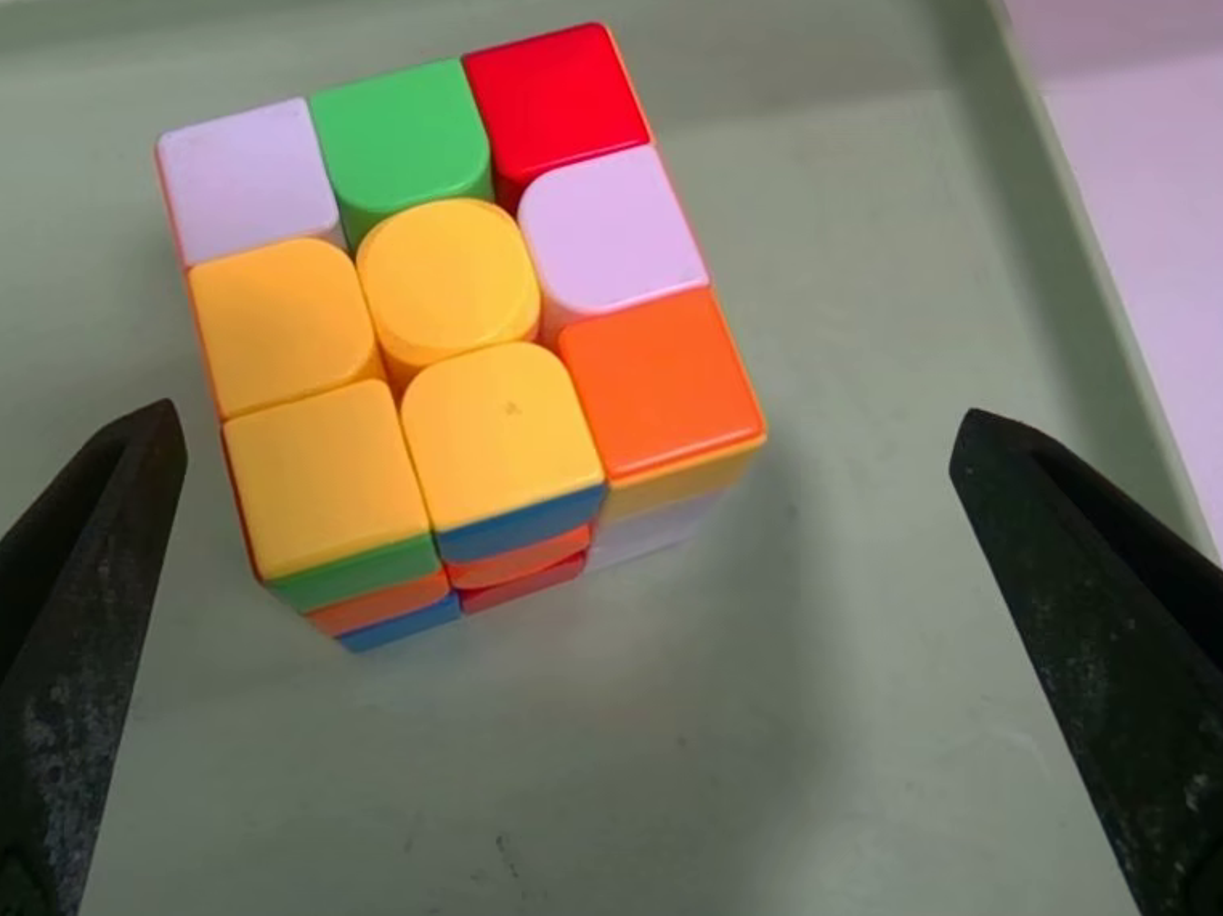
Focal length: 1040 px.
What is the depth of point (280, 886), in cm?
14.8
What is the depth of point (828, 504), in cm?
16.5
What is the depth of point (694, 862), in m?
0.15
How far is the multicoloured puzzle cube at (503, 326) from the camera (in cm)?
11.3
